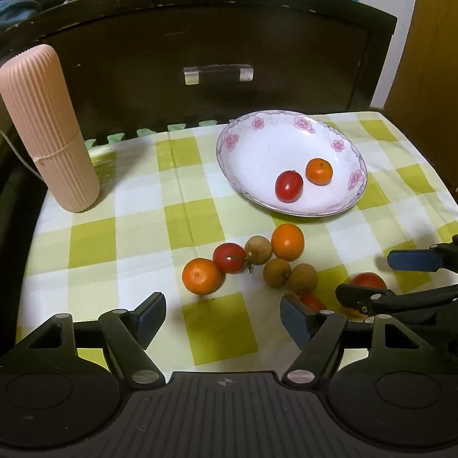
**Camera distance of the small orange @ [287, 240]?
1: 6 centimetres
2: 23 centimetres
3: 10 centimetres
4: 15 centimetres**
2: 23 centimetres

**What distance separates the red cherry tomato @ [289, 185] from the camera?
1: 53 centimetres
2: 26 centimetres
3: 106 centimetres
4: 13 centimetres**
2: 26 centimetres

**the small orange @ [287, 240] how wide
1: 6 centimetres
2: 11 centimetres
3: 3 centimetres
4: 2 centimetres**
3: 3 centimetres

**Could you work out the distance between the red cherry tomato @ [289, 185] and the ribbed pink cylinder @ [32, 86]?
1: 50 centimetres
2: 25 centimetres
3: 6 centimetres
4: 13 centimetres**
2: 25 centimetres

